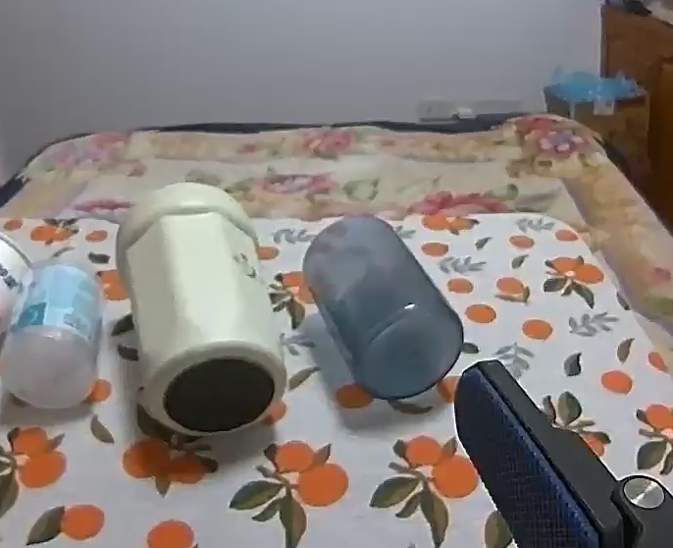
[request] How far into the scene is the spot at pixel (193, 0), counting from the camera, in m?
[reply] 2.002
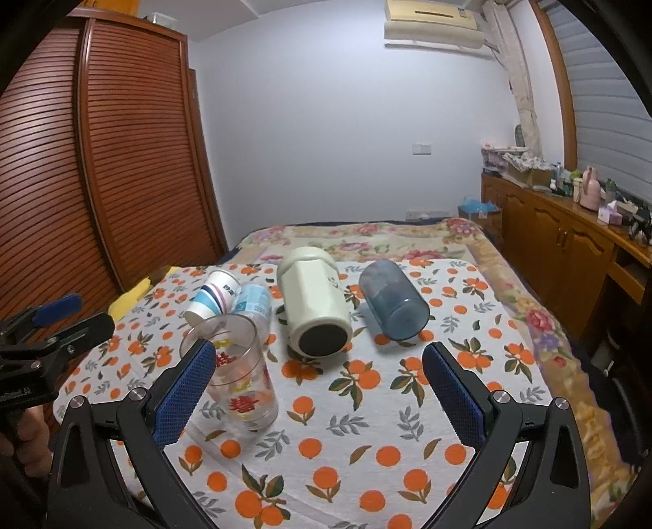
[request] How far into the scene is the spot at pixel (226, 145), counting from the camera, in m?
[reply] 2.057
